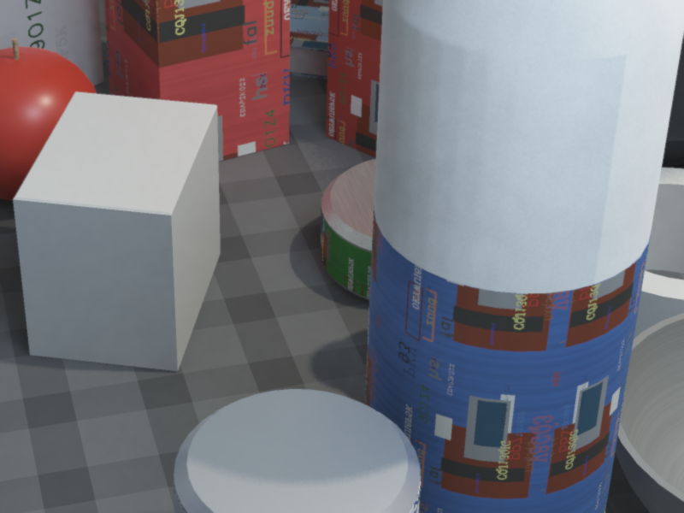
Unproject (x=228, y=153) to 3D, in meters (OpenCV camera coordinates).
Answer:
(-0.058, -0.053, 0.826)

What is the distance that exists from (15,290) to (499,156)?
1.128ft

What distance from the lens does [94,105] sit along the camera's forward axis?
707 mm

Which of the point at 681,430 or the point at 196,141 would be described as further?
the point at 196,141

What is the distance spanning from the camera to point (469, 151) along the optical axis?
0.451 metres

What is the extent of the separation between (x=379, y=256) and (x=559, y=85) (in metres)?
0.096

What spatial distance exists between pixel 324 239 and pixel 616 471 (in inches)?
7.02

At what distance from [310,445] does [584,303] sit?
93 mm

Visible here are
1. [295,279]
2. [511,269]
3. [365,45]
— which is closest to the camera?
[511,269]

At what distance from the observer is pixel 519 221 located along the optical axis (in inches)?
18.10

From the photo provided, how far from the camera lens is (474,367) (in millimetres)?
492

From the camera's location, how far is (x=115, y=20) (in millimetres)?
816

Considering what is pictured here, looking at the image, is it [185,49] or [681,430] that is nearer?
[681,430]

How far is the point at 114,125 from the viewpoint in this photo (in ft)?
2.276

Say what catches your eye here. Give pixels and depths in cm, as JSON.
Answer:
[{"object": "box", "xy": [120, 230], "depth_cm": 64.6}]

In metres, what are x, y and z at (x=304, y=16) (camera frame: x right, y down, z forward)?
(-0.022, -0.139, 0.925)

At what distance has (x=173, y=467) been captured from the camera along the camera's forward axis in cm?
63.6

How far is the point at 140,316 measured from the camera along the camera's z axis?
2.197 feet
